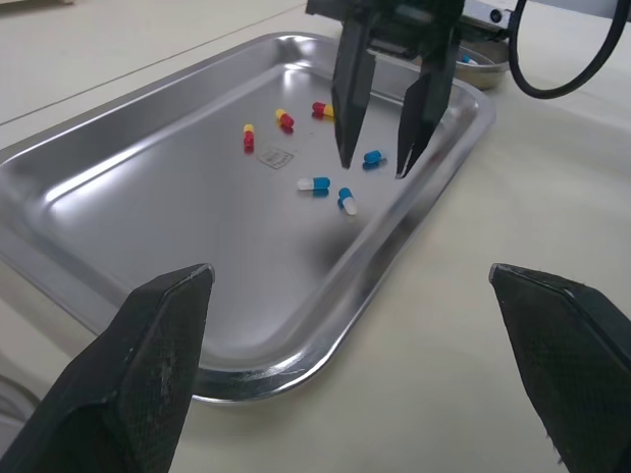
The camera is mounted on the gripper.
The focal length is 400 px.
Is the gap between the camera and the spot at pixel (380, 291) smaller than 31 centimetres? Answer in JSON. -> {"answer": true}
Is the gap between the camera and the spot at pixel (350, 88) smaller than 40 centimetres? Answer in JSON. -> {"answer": true}
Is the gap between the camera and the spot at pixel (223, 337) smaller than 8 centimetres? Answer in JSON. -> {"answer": false}
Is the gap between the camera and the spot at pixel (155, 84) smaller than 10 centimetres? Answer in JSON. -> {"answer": false}
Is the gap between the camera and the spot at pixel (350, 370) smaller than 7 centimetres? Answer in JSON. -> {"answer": false}
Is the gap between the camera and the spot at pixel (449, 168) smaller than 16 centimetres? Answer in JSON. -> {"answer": false}
